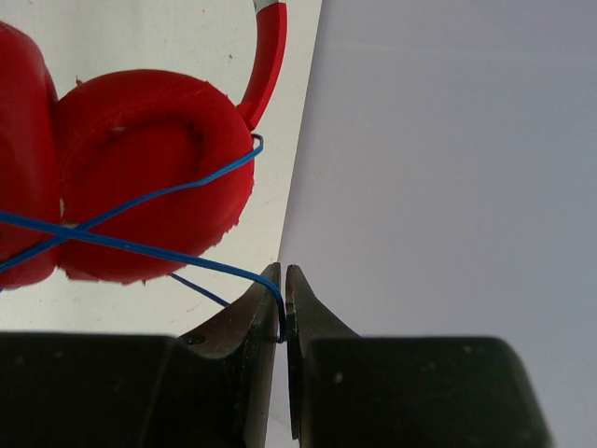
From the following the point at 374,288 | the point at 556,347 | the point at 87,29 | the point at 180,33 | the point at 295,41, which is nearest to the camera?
the point at 87,29

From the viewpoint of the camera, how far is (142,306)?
1.701 ft

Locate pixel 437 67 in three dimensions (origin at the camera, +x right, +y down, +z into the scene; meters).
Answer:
(0.217, -0.253, 0.568)

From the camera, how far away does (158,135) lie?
0.464ft

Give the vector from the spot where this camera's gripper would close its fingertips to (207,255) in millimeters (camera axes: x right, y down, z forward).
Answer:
(-143, 25, 449)

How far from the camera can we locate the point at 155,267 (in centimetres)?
14.2

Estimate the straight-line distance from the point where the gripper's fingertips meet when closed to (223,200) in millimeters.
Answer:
37

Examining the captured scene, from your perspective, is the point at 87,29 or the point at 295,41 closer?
the point at 87,29

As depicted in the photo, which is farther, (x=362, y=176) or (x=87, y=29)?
(x=362, y=176)

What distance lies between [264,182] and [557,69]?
0.466 metres

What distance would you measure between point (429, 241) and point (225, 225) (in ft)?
1.716

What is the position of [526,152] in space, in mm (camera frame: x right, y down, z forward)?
(326, -110, 518)

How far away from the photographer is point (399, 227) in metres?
0.637

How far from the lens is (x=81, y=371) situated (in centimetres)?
3.2

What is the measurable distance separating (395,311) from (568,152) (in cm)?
36.1

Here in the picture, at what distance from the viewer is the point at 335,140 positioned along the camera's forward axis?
2.241ft

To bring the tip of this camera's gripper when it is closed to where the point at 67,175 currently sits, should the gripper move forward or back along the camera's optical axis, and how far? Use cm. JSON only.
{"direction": "back", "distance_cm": 2.1}

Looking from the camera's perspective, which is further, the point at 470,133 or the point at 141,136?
the point at 470,133

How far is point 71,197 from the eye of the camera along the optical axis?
13.0cm

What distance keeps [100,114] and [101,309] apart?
407 millimetres

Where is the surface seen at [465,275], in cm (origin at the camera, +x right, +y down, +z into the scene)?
(26.9, 7.5, 58.9)

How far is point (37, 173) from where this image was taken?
0.375 feet

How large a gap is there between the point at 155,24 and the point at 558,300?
0.643 meters

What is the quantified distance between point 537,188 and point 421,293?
24.3 cm

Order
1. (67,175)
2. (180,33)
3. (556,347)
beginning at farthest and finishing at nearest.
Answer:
1. (556,347)
2. (180,33)
3. (67,175)

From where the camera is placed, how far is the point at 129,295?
493 millimetres

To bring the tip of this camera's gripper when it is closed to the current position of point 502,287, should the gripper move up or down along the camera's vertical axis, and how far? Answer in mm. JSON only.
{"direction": "down", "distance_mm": 74}
